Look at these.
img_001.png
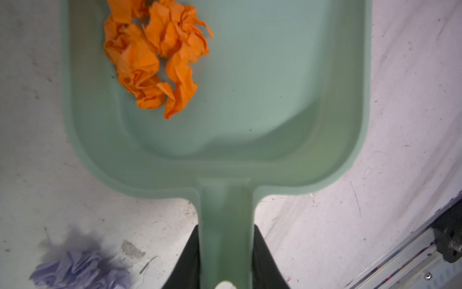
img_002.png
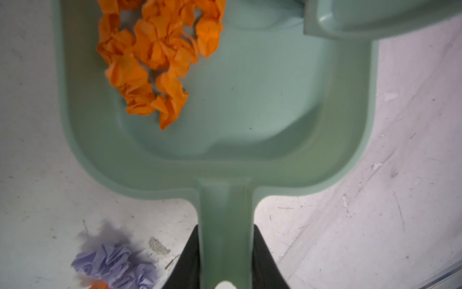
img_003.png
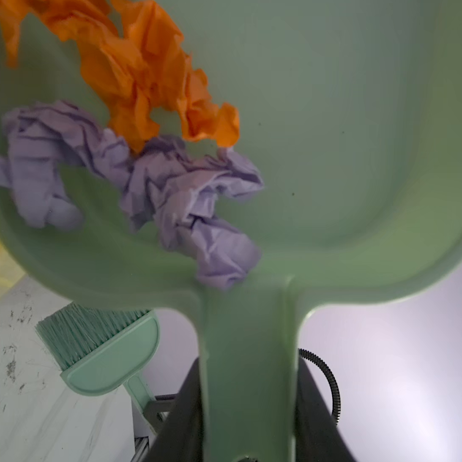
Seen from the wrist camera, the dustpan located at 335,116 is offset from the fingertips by 0.03 meters to the right.
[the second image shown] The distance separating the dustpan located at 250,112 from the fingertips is 0.07 meters.
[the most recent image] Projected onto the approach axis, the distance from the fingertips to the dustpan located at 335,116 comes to 0.04 meters.
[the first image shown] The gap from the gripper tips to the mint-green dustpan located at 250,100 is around 0.08 meters.
